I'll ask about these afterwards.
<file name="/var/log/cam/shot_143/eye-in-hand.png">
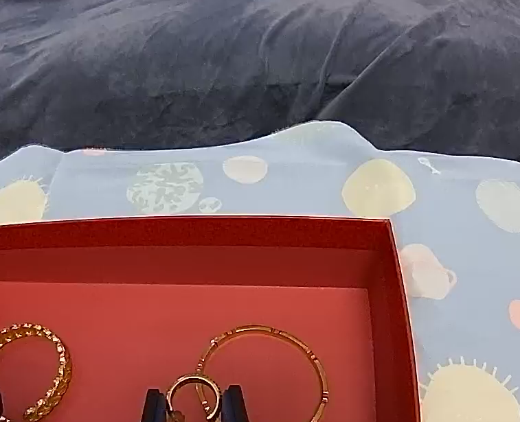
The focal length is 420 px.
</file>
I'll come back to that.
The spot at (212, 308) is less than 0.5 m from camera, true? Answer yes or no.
yes

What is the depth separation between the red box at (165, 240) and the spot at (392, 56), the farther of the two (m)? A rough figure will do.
The depth of the spot at (392, 56) exceeds that of the red box at (165, 240) by 0.44 m.

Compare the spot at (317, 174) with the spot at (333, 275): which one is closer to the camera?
Of the spot at (317, 174) and the spot at (333, 275), the shallower in depth is the spot at (333, 275).

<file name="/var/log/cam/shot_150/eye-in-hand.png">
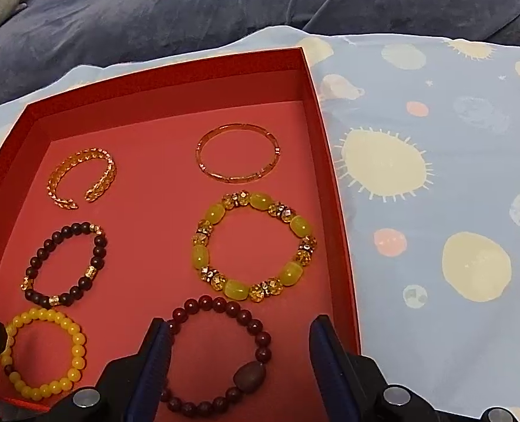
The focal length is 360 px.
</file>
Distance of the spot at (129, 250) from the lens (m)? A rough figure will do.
In camera coordinates, the spot at (129, 250) has a depth of 0.22 m.

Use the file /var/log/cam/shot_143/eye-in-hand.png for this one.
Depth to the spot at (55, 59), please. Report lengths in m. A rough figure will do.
The camera is separated from the spot at (55, 59) by 0.66 m.

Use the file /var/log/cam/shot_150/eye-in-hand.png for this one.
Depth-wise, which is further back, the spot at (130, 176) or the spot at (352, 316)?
Of the spot at (130, 176) and the spot at (352, 316), the more distant from the viewpoint is the spot at (130, 176).

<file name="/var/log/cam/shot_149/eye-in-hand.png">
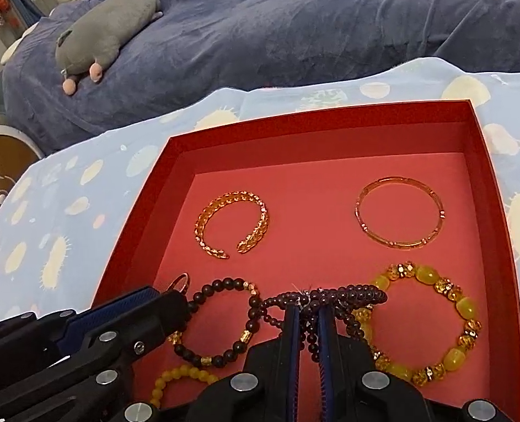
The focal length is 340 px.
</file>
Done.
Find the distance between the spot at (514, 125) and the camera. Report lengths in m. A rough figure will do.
In camera coordinates, the spot at (514, 125) has a depth of 0.22 m.

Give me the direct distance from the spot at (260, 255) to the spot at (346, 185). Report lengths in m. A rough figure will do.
The actual distance between the spot at (260, 255) and the spot at (346, 185) is close to 0.08 m.

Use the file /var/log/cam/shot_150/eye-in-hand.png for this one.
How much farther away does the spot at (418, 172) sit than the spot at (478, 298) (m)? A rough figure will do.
The distance from the camera to the spot at (418, 172) exceeds that to the spot at (478, 298) by 0.06 m.

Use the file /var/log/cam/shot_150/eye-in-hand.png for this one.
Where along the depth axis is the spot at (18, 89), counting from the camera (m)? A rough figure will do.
The z-distance from the camera to the spot at (18, 89) is 0.73 m.

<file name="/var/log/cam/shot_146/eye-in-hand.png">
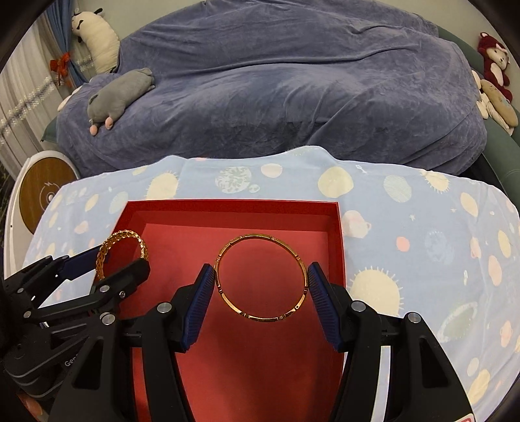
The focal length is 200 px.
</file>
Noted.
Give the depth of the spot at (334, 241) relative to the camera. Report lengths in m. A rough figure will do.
The distance between the lens and the spot at (334, 241) is 0.17 m.

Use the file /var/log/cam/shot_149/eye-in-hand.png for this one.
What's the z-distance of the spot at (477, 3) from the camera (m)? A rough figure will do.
Judging by eye, the spot at (477, 3) is 0.50 m from the camera.

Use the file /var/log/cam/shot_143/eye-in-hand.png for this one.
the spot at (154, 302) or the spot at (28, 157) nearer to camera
The nearer to the camera, of the spot at (154, 302) and the spot at (28, 157), is the spot at (154, 302).

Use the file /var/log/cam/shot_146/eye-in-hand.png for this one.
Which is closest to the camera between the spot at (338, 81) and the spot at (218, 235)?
From the camera's viewpoint, the closer of the spot at (338, 81) and the spot at (218, 235) is the spot at (218, 235).

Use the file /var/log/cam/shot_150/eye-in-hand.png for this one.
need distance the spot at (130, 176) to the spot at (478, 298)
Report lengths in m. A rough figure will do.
Straight-line distance, the spot at (130, 176) to the spot at (478, 298): 0.24 m.

